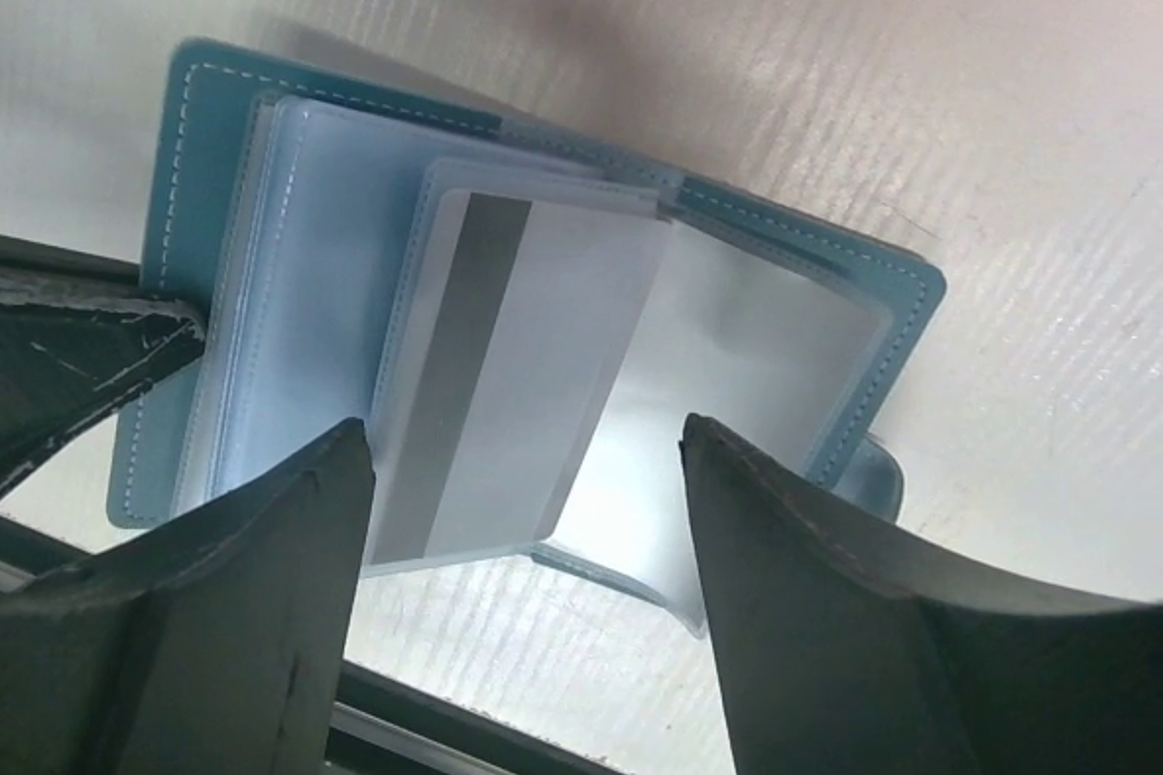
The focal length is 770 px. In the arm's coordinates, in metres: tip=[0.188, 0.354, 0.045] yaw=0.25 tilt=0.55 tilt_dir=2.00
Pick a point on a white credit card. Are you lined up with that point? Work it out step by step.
White credit card: at (546, 360)
Spot straight below the gripper: (533, 416)
Offset right in the picture ≈ 0.003 m
Offset up in the picture ≈ 0.013 m
Picture right, in the arm's axes = (cos(yaw), sin(yaw)) = (cos(0.25), sin(0.25)) = (0.969, 0.247)
Picture up, in the arm's axes = (-sin(yaw), cos(yaw)) = (-0.247, 0.969)
Move = offset right × picture right + offset up × picture up = 0.003 × (0.969, 0.247) + 0.013 × (-0.247, 0.969) = (0.000, 0.013) m
Goal = tip + move = (0.188, 0.354) + (0.000, 0.013) = (0.188, 0.367) m
Length of the move = √(0.000² + 0.013²) = 0.013 m
Lined up (within 0.02 m)? 0.013 < 0.02, so yes
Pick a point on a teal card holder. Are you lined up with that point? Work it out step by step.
Teal card holder: at (201, 134)
Spot straight below the gripper: (533, 416)
Offset right in the picture ≈ -0.051 m
Offset up in the picture ≈ 0.057 m
Picture right, in the arm's axes = (cos(yaw), sin(yaw)) = (cos(0.25), sin(0.25)) = (0.969, 0.247)
Picture up, in the arm's axes = (-sin(yaw), cos(yaw)) = (-0.247, 0.969)
Move = offset right × picture right + offset up × picture up = -0.051 × (0.969, 0.247) + 0.057 × (-0.247, 0.969) = (-0.063, 0.043) m
Goal = tip + move = (0.188, 0.354) + (-0.063, 0.043) = (0.125, 0.397) m
Length of the move = √((-0.063)² + 0.043²) = 0.076 m
Lined up (within 0.02 m)? 0.076 ≥ 0.02, so no
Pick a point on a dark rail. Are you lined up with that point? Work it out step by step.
Dark rail: at (494, 748)
Spot straight below the gripper: (533, 416)
Offset right in the picture ≈ -0.014 m
Offset up in the picture ≈ -0.121 m
Picture right, in the arm's axes = (cos(yaw), sin(yaw)) = (cos(0.25), sin(0.25)) = (0.969, 0.247)
Picture up, in the arm's axes = (-sin(yaw), cos(yaw)) = (-0.247, 0.969)
Move = offset right × picture right + offset up × picture up = -0.014 × (0.969, 0.247) + (-0.121) × (-0.247, 0.969) = (0.016, -0.121) m
Goal = tip + move = (0.188, 0.354) + (0.016, -0.121) = (0.204, 0.233) m
Length of the move = √(0.016² + (-0.121)²) = 0.122 m
Lined up (within 0.02 m)? 0.122 ≥ 0.02, so no
